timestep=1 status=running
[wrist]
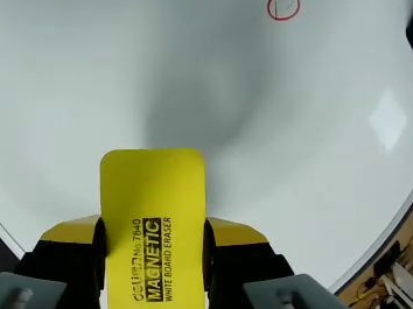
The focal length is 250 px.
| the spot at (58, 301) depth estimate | 4.7 cm. |
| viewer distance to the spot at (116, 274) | 9.0 cm. |
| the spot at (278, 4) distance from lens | 16.8 cm. |
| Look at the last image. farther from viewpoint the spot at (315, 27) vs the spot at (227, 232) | The spot at (315, 27). |
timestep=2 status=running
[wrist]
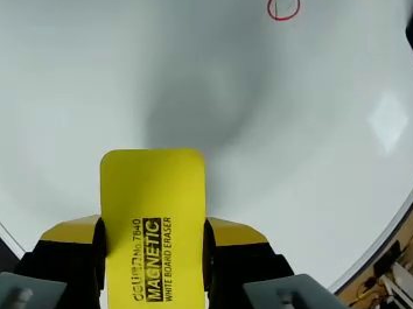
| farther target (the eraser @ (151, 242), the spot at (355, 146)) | The spot at (355, 146). |
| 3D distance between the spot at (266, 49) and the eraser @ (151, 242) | 15.5 cm. |
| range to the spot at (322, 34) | 17.6 cm. |
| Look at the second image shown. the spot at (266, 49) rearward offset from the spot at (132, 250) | 7.5 cm. |
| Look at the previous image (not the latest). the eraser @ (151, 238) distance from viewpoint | 9.5 cm. |
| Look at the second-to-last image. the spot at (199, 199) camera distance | 10.5 cm. |
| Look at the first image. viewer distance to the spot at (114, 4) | 15.7 cm. |
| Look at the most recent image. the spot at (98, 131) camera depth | 17.5 cm. |
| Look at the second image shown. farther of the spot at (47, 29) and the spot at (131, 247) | The spot at (47, 29). |
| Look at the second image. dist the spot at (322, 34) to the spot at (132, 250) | 20.7 cm. |
